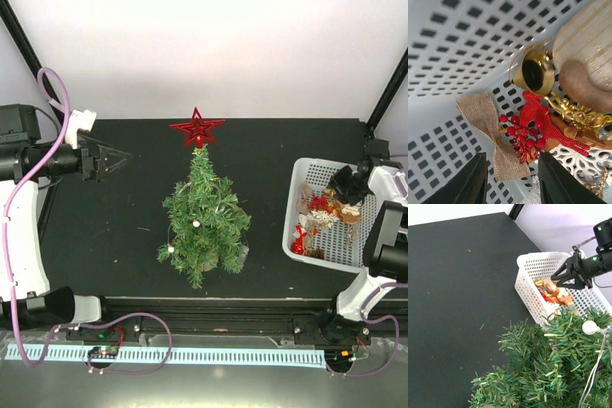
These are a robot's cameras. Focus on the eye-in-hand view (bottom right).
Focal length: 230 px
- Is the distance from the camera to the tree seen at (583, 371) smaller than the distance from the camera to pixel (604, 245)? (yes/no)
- Yes.
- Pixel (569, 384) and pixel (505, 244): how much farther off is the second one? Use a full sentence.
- In this image, pixel (505, 244) is behind pixel (569, 384) by roughly 21.9 inches.
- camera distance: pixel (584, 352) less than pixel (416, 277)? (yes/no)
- Yes.
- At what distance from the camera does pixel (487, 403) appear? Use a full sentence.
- The distance from the camera to pixel (487, 403) is 11.5 inches.
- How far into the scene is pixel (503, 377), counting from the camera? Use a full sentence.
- The range from the camera to pixel (503, 377) is 11.5 inches.
